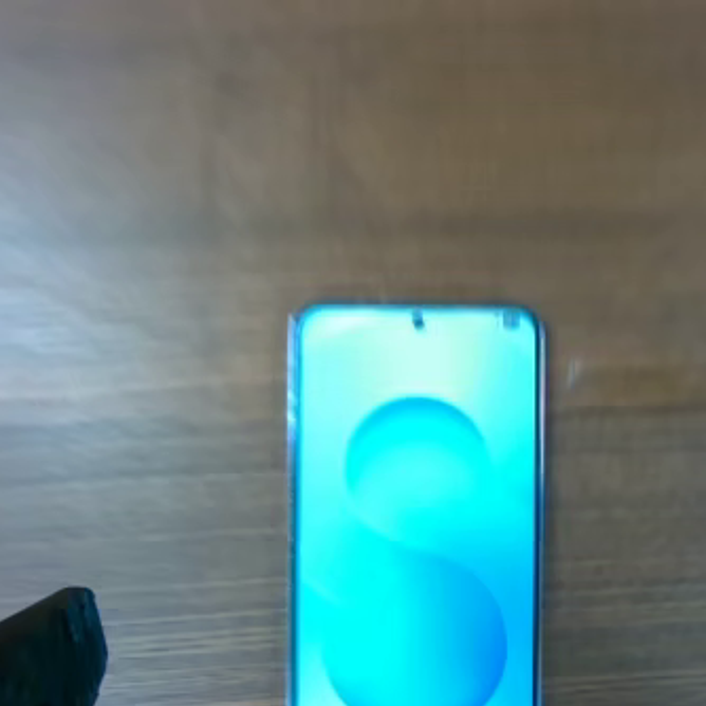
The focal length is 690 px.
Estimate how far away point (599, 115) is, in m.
0.206
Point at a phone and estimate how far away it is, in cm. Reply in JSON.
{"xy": [413, 377], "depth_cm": 19.7}
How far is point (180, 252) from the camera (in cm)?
19.7
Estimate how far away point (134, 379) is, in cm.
19.6
